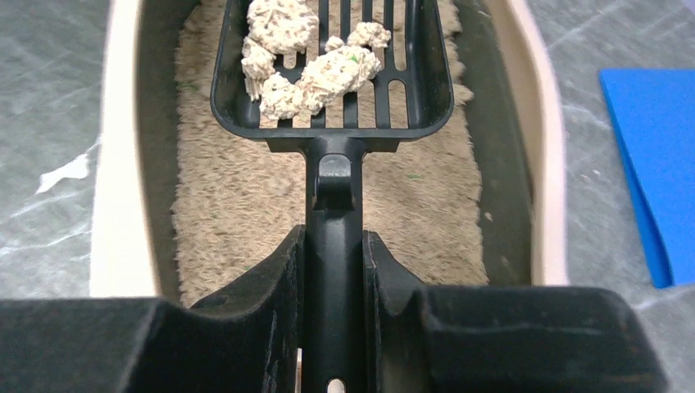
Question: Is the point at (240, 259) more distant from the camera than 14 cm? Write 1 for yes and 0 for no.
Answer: 1

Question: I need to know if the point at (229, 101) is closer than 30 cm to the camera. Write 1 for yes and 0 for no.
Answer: 1

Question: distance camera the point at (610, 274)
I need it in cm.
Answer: Roughly 32.6 cm.

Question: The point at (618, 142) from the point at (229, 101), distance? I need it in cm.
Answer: Roughly 38.2 cm.

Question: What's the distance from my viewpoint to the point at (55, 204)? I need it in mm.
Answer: Roughly 242 mm.

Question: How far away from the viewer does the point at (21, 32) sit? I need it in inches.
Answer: Roughly 10.2 in.

